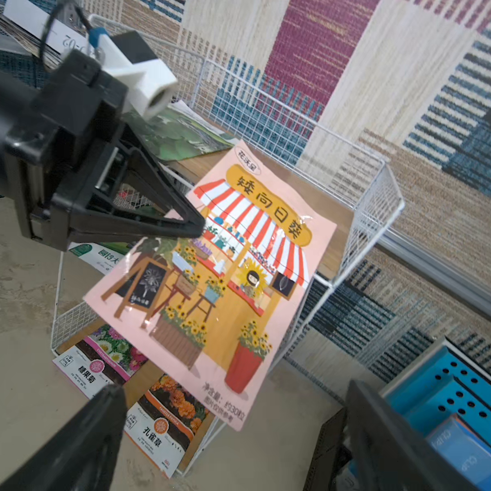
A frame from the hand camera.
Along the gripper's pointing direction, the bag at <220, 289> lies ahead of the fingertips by 3.9 in.
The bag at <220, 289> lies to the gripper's left.
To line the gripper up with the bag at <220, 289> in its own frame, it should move 0.5 in to the left and 1.0 in down.
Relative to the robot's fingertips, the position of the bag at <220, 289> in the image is higher.
